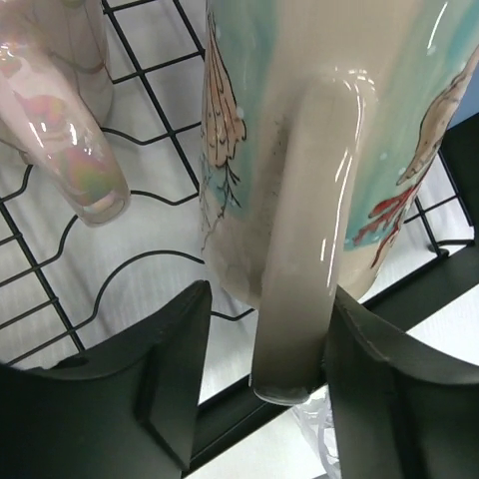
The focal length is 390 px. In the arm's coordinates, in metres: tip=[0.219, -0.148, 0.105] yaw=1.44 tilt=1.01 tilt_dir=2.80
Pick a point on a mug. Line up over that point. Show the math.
Mug: at (331, 97)
Spot straight below the gripper: (223, 287)
Error right in the picture ≈ -0.006 m (measured parallel to the ground, though from here the point appears right of the landing spot)
Error up in the picture ≈ 0.044 m
Picture right, in the arm's axes = (cos(yaw), sin(yaw)) = (cos(1.44), sin(1.44)) = (0.130, 0.991)
Picture up, in the arm's axes = (-sin(yaw), cos(yaw)) = (-0.991, 0.130)
Move = error right * picture right + error up * picture up = -0.006 * (0.130, 0.991) + 0.044 * (-0.991, 0.130) = (-0.044, 0.000) m
New position = tip + move = (0.219, -0.148) + (-0.044, 0.000) = (0.175, -0.148) m
Distance to move = sqrt((-0.044)^2 + 0.000^2) = 0.044 m
Lined up already (within 0.02 m)? 0.044 >= 0.02, so no
